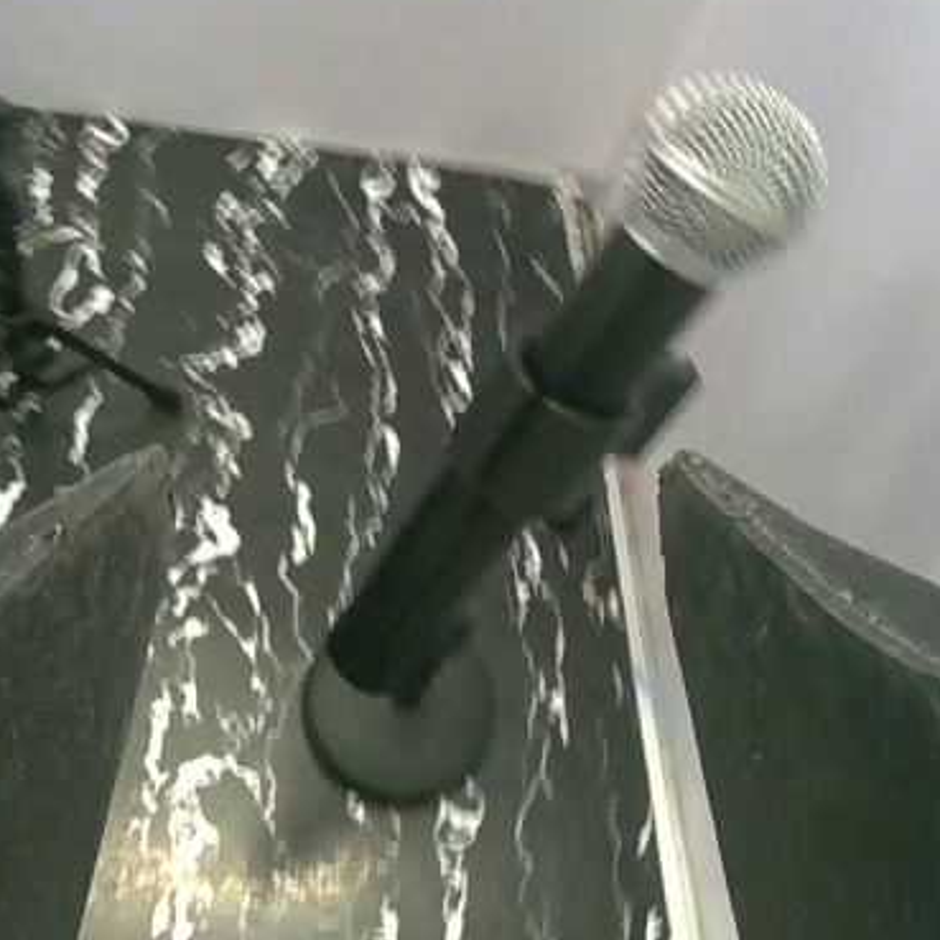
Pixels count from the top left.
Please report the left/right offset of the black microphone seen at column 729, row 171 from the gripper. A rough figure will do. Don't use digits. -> Eight centimetres right
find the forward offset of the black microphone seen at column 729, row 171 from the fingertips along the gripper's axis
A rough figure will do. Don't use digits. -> Eleven centimetres
